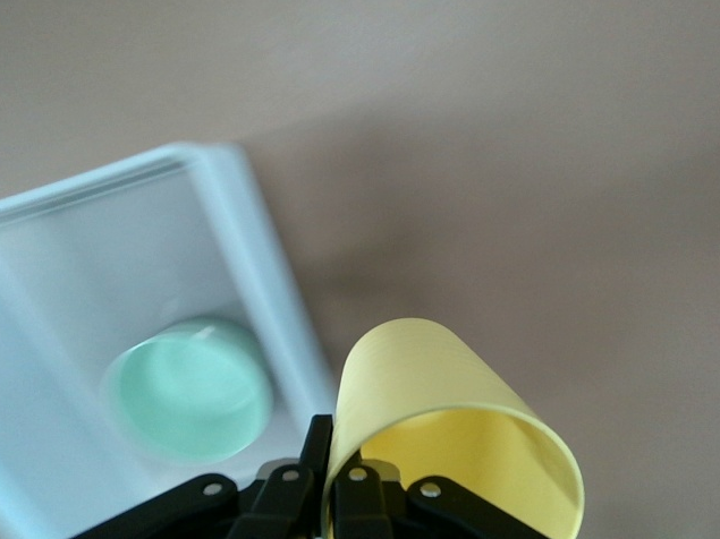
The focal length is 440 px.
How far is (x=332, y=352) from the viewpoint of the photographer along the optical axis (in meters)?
0.383

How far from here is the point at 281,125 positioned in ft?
1.012

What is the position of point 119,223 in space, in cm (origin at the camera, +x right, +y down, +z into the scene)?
(-18.4, -3.5, 33.6)

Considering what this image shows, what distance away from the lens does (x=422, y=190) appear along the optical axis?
327mm

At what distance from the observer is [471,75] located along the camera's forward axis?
0.971 ft

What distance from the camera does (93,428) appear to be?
415 millimetres

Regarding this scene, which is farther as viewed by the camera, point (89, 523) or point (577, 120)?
point (89, 523)

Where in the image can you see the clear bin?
[252,258]

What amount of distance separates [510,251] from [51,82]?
0.350 meters

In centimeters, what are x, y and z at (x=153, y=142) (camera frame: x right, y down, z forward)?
(-14.6, -9.1, 31.2)

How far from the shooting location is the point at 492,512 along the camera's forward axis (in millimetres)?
100

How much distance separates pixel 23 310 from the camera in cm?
36.4

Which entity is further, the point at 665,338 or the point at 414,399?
the point at 665,338

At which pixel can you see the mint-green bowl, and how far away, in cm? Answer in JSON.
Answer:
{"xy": [189, 388], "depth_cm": 38.2}

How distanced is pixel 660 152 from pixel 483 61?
0.149 m

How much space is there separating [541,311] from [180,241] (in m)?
0.299

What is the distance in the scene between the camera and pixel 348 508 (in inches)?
3.87

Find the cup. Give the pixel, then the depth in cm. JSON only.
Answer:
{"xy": [443, 394], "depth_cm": 12.5}

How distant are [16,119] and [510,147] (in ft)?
1.142

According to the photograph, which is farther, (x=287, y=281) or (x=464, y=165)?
(x=287, y=281)
